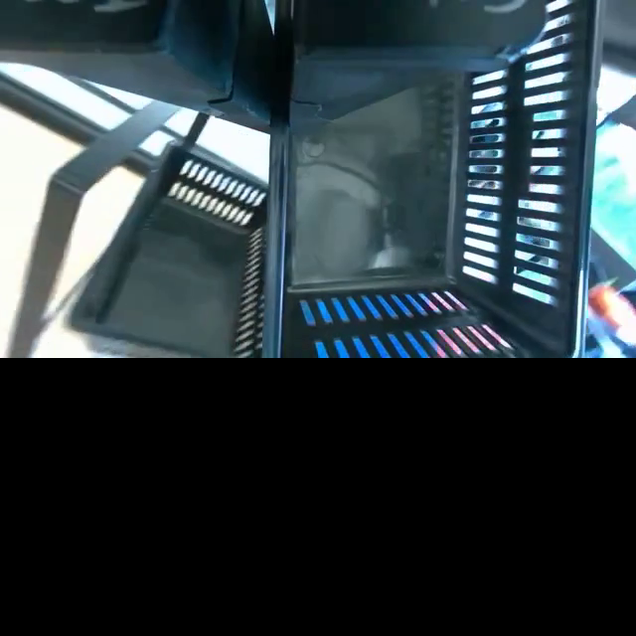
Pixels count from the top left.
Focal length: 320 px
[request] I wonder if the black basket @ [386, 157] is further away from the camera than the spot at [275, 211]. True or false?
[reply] true
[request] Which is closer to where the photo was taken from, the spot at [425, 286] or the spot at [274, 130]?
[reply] spot at [274, 130]
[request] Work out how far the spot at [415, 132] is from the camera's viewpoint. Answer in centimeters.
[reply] 16.6
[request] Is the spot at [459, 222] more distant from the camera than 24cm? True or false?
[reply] false
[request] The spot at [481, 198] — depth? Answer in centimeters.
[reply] 15.4
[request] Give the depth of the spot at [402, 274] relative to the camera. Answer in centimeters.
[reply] 17.2
